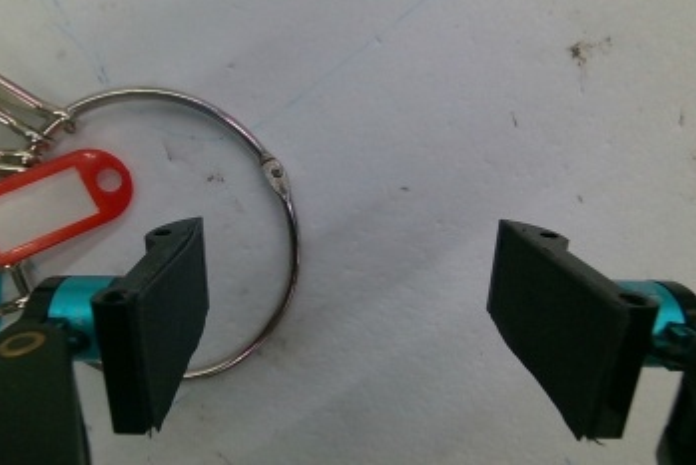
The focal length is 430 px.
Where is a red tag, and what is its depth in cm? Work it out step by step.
Position in the image: (50, 202)
Edge pixels: (24, 172), (54, 243)
Span in the image = √((54 - 24)² + (243 - 172)²) = 77 px
Physical span ≈ 2.1 cm
Distance = focal length · physical span / span in the image = 430 · 2.1 / 77 = 11.7 cm
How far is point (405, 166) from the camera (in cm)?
12.9
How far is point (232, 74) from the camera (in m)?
0.125
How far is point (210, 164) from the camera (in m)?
0.127
